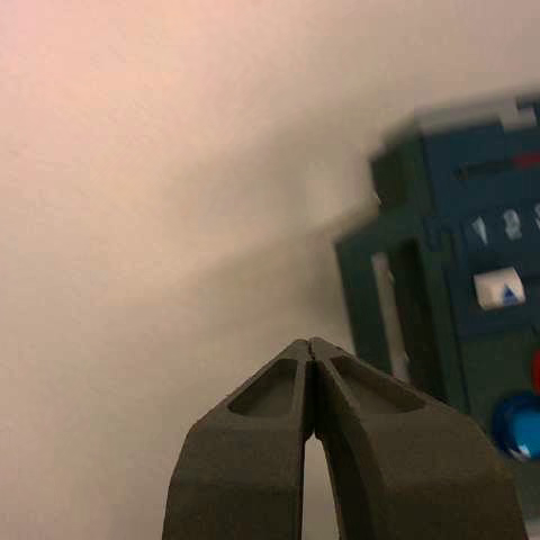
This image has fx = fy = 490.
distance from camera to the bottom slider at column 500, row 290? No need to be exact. 23 centimeters.
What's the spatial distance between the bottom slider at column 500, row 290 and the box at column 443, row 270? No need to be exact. 3 centimeters.
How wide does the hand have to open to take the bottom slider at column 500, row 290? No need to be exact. 2 centimeters.
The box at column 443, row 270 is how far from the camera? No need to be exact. 24 centimeters.
